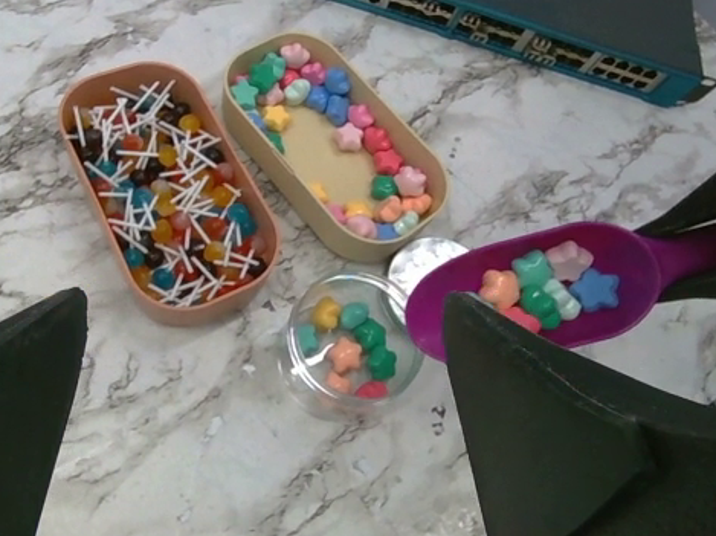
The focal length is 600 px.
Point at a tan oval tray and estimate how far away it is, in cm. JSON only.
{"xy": [90, 92], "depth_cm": 42.3}
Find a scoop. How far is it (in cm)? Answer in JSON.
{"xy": [649, 264], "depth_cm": 28.4}
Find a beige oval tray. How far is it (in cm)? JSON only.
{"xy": [310, 161], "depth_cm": 46.9}
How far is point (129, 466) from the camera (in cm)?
35.7
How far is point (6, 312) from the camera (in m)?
0.38
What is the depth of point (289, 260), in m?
0.43
